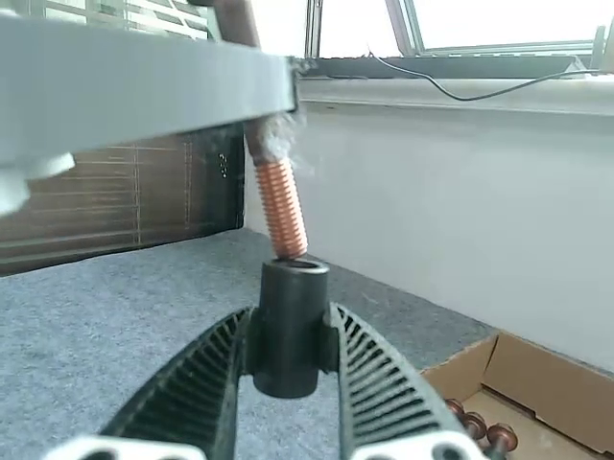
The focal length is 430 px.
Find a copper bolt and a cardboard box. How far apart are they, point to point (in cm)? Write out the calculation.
Copper bolt: pixel (502, 436), depth: about 30.6 cm
Cardboard box: pixel (554, 402), depth: about 33.8 cm
Gap across the image: about 5.6 cm
Depth gap = 33.8 - 30.6 = 3.2 cm
Distance = sqrt(gap across the image^2 + depth gap^2) = sqrt(5.6^2 + 3.2^2) = 6.4 cm
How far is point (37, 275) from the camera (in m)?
0.570
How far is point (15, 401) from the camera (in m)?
0.337
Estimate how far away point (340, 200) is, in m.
0.648
